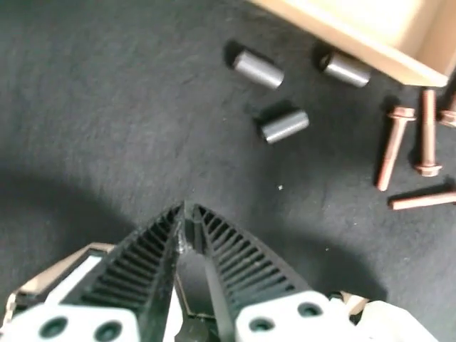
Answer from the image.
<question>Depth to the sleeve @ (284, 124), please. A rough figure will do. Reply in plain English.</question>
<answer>In this image, the depth of the sleeve @ (284, 124) is roughly 25 cm.</answer>
